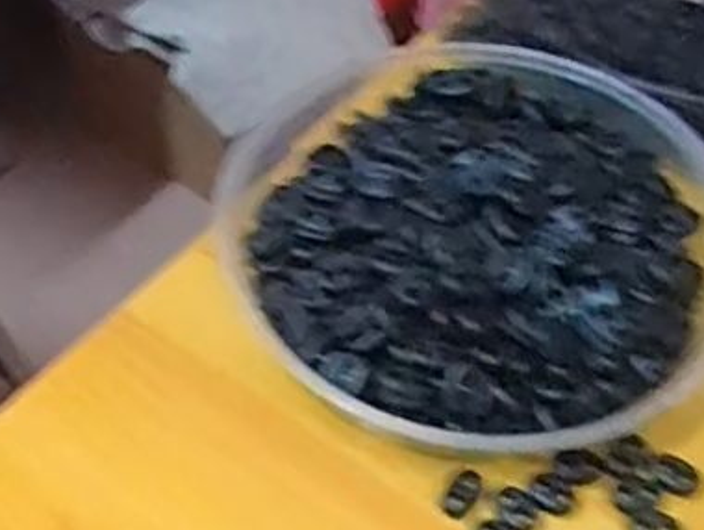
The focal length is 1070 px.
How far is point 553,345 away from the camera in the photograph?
0.432 meters

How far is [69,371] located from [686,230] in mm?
281

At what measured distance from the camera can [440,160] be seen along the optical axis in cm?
49.1

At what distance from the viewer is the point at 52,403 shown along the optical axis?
0.451 meters

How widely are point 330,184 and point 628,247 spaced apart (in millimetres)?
135

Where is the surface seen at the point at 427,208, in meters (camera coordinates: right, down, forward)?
(0.033, -0.025, 0.470)

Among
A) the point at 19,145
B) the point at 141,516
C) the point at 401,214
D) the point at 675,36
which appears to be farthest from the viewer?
the point at 19,145

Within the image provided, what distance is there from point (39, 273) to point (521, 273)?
0.961 metres

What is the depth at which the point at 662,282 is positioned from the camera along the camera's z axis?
0.458m

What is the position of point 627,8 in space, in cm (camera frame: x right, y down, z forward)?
(14.2, -13.2, 55.9)

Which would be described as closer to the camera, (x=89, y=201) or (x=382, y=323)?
(x=382, y=323)

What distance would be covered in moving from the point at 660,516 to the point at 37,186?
99.8cm

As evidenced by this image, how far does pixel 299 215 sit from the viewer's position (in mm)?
482

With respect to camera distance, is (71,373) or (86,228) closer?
(71,373)

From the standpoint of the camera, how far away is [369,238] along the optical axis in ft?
1.526

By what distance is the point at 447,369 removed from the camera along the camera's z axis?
431mm

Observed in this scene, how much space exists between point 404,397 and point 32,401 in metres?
0.159

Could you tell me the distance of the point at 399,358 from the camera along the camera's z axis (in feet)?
1.433

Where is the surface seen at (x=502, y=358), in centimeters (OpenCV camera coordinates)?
(6.1, 3.8, 43.0)

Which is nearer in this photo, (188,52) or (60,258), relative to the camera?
(188,52)

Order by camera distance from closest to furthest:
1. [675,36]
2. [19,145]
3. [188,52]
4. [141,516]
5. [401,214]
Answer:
[141,516] → [401,214] → [675,36] → [188,52] → [19,145]

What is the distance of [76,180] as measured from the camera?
1.279 metres

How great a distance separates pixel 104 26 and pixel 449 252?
0.755 meters
